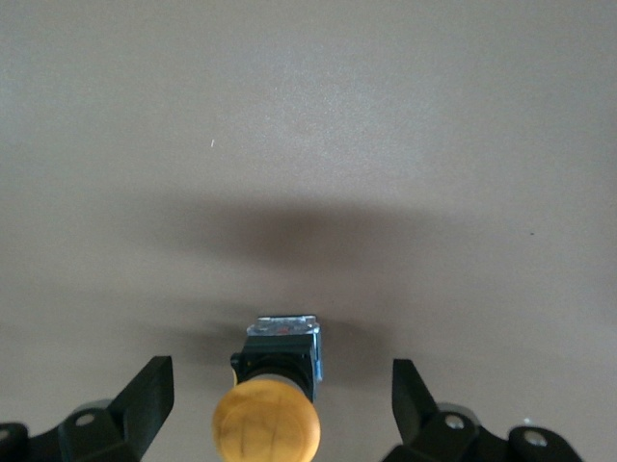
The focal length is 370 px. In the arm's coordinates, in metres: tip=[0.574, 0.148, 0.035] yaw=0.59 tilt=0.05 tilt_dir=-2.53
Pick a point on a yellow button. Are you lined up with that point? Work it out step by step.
Yellow button: pixel (264, 421)
Spot straight below the gripper: (286, 368)
Gap right in the image: about -0.004 m
Gap up in the image: about 0.000 m
Image right, in the arm's axes = (cos(yaw), sin(yaw)) = (cos(0.59), sin(0.59)) = (0.831, 0.556)
Image up, in the arm's axes = (-sin(yaw), cos(yaw)) = (-0.556, 0.831)
Move = gap right * image right + gap up * image up = -0.004 * (0.831, 0.556) + 0.000 * (-0.556, 0.831) = (-0.003, -0.002) m
Goal = tip + move = (0.574, 0.148) + (-0.003, -0.002) = (0.571, 0.146) m
Length of the move = sqrt((-0.003)^2 + (-0.002)^2) = 0.004 m
Lined up (within 0.02 m)? 0.004 < 0.02, so yes
